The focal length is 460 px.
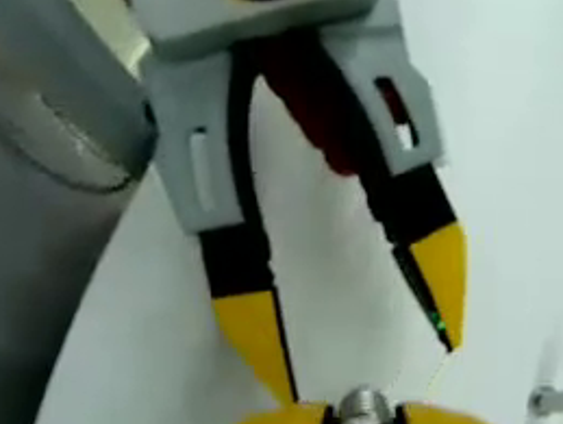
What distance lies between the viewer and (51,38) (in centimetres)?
20.0

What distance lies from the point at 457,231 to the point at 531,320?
0.367 ft

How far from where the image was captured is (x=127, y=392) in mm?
219

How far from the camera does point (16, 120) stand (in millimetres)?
255

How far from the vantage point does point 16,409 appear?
26.4cm

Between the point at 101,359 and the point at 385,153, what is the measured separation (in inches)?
7.27

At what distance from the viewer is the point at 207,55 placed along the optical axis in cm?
14.2

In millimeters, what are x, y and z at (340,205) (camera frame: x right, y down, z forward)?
(32, -3, 247)

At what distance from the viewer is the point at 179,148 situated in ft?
0.473

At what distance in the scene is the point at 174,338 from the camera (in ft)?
0.747

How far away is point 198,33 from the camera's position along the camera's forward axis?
0.126 metres

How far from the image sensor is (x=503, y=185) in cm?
24.3

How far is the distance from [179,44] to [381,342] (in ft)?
0.543

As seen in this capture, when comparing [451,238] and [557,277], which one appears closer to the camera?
[451,238]

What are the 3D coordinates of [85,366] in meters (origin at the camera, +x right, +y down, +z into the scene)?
(-0.110, 0.083, 0.226)

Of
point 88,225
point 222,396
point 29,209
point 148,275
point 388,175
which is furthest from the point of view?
point 88,225

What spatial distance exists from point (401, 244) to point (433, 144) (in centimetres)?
3.5

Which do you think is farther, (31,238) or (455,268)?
(31,238)

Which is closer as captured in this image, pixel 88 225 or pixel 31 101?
pixel 31 101

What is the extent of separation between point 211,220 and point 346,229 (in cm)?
11.2

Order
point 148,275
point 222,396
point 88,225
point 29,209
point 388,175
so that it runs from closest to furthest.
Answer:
point 388,175 < point 222,396 < point 148,275 < point 29,209 < point 88,225

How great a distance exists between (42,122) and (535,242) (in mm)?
325

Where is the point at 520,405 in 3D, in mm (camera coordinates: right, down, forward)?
(118, 102, 197)
